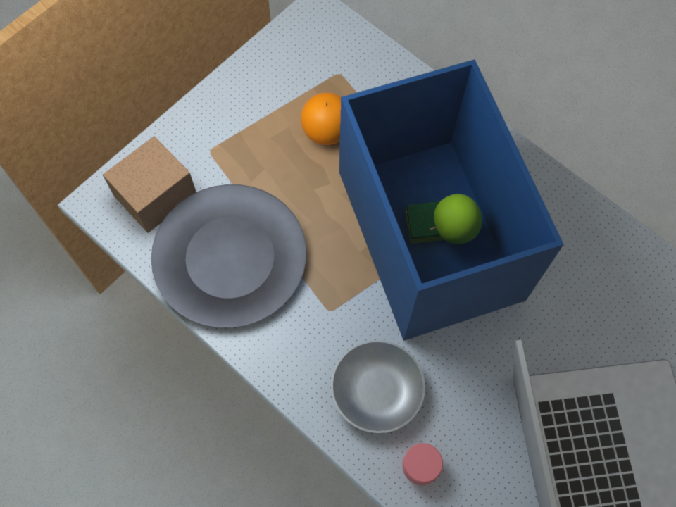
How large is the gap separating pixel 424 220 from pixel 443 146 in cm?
15.4

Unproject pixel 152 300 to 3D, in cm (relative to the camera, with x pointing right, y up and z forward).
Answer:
(-44.4, -11.2, 197.3)

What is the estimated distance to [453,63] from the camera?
2243 mm

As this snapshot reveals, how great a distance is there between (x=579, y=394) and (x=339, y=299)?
0.377 metres

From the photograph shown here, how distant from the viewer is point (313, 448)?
6.047ft

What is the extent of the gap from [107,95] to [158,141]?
0.275m

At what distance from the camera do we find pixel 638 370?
120.9cm

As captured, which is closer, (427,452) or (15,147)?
(427,452)

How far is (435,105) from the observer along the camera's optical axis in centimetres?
123.2

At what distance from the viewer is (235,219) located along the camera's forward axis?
51.28 inches

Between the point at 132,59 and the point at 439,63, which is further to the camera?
the point at 439,63

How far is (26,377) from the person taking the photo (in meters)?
1.898

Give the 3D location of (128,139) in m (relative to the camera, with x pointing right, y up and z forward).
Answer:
(-0.415, 0.225, 1.631)

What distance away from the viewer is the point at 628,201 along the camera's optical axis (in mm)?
2088

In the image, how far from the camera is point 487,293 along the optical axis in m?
1.151

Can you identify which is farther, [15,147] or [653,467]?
[15,147]

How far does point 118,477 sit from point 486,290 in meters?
1.065
